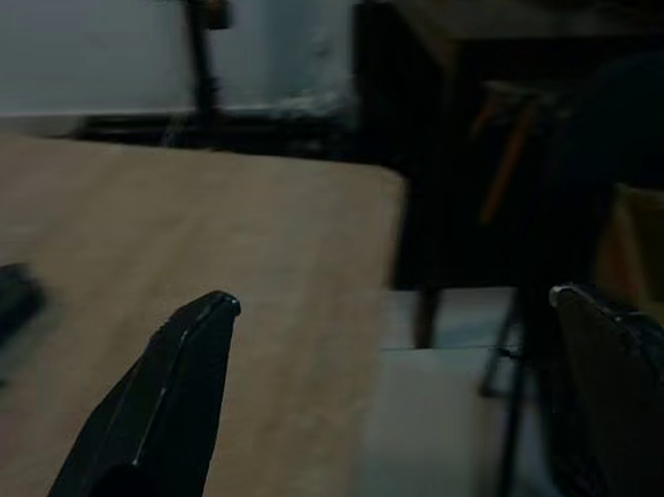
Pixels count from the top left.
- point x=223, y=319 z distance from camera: 103 mm
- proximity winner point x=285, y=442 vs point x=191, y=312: Point x=191, y=312
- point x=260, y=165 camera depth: 528 mm
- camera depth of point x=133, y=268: 426 mm
